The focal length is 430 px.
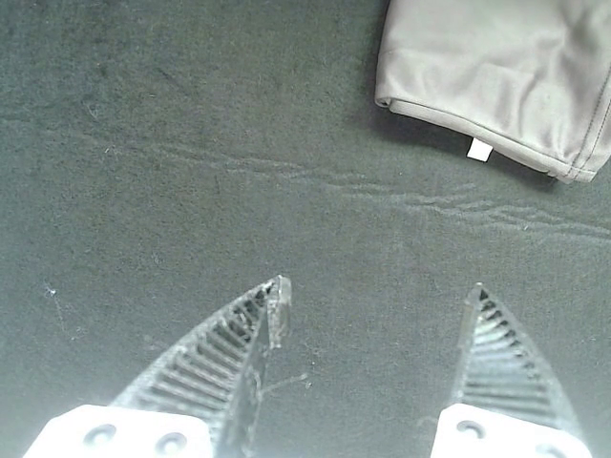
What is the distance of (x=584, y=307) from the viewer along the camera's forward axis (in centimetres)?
31.5

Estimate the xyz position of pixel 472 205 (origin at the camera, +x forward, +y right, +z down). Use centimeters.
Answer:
(30.9, 12.2, -1.3)

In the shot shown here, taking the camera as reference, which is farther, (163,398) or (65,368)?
(65,368)

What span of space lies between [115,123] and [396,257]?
21.2cm

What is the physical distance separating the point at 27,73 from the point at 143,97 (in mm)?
77

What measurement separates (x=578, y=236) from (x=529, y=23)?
0.15 meters

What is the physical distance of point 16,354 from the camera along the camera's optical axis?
287 millimetres

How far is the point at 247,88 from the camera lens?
0.975ft

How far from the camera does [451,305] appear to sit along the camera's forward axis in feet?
1.01

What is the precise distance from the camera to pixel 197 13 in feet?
0.97

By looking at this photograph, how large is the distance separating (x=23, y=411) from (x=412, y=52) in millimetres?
344

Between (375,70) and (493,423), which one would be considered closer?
(493,423)

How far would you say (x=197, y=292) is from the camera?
0.29 meters

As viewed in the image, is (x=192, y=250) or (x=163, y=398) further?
(x=192, y=250)

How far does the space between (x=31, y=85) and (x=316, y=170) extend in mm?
197

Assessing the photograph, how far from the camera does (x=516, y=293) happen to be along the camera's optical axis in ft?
1.02

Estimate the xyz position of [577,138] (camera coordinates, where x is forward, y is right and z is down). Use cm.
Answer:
(28.3, 18.0, -5.5)

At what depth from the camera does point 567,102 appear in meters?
0.28

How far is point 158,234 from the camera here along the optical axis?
0.960 feet

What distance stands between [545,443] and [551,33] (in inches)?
11.46

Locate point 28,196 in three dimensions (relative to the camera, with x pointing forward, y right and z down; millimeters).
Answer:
(287, -179, -18)
